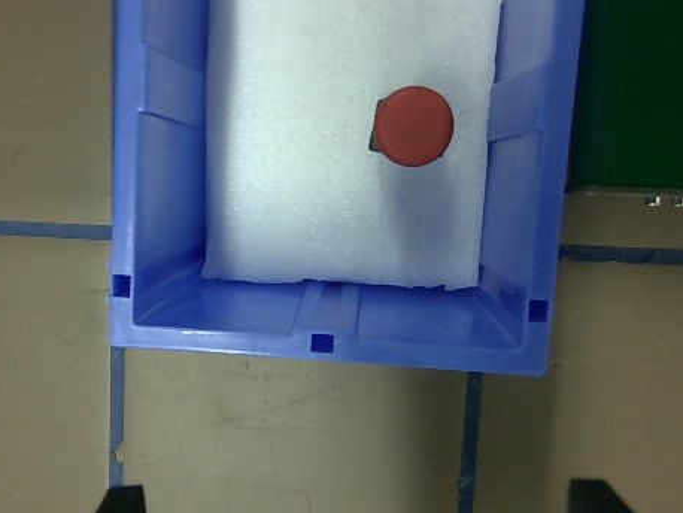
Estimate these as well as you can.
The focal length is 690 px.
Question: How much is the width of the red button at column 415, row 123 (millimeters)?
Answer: 37 mm

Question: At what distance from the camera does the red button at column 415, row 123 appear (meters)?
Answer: 0.328 m

